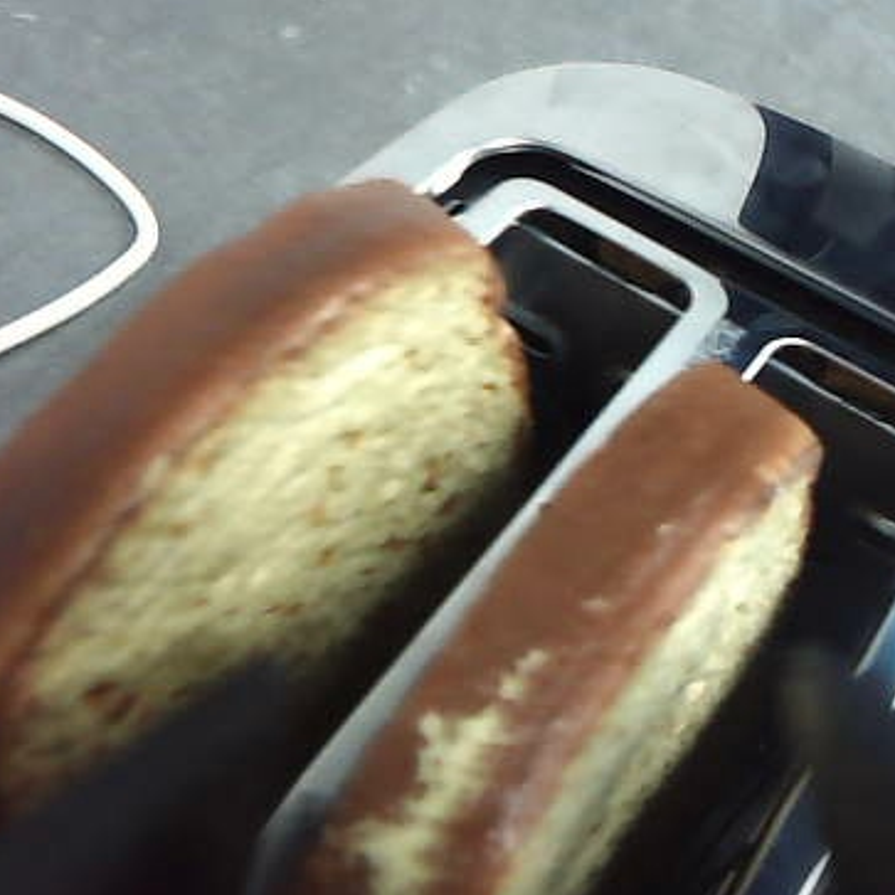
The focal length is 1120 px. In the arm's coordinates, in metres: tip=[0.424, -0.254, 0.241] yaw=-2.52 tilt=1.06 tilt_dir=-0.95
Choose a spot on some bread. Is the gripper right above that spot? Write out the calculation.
Bread: pixel (600, 684)
Going straight down, the gripper lands at: (550, 679)
Gap right in the picture ~ 0.005 m
Gap up in the picture ~ -0.007 m
Picture right, in the arm's axes = (cos(yaw), sin(yaw)) = (cos(-2.52), sin(-2.52)) = (-0.813, -0.582)
Picture up, in the arm's axes = (-sin(yaw), cos(yaw)) = (0.582, -0.813)
Move = gap right * picture right + gap up * picture up = 0.005 * (-0.813, -0.582) + (-0.007) * (0.582, -0.813) = (-0.008, 0.003) m
Goal = tip + move = (0.424, -0.254) + (-0.008, 0.003) = (0.416, -0.251) m
Distance to move = sqrt((-0.008)**2 + 0.003**2) = 0.009 m
Lined up (within 0.02 m)? 0.009 < 0.02, so yes
